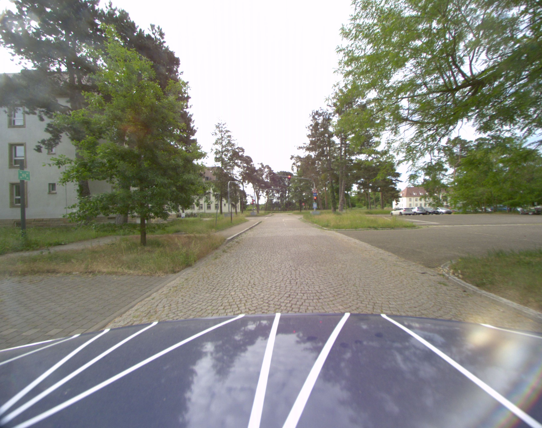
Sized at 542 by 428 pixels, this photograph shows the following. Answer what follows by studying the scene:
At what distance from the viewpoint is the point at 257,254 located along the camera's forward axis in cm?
765

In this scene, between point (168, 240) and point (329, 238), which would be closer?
point (168, 240)

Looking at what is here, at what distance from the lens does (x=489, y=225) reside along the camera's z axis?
16.6 meters

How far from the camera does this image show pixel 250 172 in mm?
52435

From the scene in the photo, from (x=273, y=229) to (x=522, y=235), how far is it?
1497 centimetres

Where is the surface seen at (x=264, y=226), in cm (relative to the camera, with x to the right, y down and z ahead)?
(-66, 122, 2121)

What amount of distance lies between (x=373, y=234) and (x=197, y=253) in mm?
10795

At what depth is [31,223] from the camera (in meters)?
18.7

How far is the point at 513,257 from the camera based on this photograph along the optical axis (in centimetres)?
632

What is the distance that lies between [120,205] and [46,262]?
99.0 inches

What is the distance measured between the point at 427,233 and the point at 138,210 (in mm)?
15694

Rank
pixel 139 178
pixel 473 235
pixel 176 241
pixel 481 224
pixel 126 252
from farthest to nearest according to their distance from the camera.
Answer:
pixel 481 224 → pixel 473 235 → pixel 176 241 → pixel 126 252 → pixel 139 178

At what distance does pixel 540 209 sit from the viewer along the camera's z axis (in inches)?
1025

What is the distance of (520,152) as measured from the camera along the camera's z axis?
11.7 feet

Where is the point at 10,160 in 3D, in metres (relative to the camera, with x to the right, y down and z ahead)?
(-22.69, -4.64, 18.67)

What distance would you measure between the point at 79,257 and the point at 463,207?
48.2 m

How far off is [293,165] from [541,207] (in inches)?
2424

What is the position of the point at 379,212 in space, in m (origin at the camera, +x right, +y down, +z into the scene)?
(26.18, -0.47, 48.41)

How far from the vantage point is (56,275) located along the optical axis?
550cm

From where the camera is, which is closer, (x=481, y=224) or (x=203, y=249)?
(x=203, y=249)

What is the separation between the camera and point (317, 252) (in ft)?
25.9

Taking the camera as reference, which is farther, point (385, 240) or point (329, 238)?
point (329, 238)

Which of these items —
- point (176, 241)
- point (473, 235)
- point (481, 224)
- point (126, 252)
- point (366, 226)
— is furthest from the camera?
point (481, 224)
